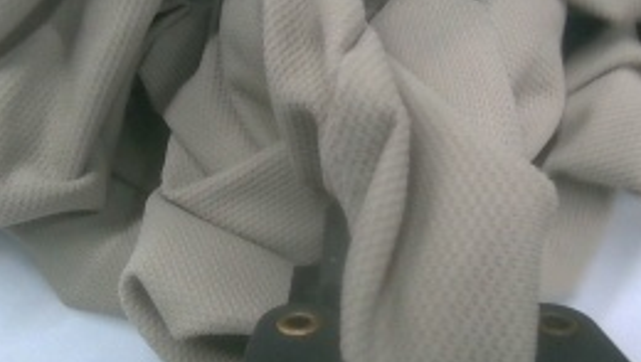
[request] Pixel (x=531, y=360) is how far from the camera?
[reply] The depth is 6.4 cm.
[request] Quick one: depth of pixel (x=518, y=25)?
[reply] Close to 11.2 cm.
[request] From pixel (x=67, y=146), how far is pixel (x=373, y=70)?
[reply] Estimated: 6.2 cm.
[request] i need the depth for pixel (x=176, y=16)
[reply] Around 12.2 cm.
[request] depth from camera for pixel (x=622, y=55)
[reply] Approximately 13.4 cm.
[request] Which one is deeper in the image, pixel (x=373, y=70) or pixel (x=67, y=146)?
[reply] Pixel (x=67, y=146) is the more distant one.
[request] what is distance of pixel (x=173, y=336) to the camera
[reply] 9.3 cm or so.
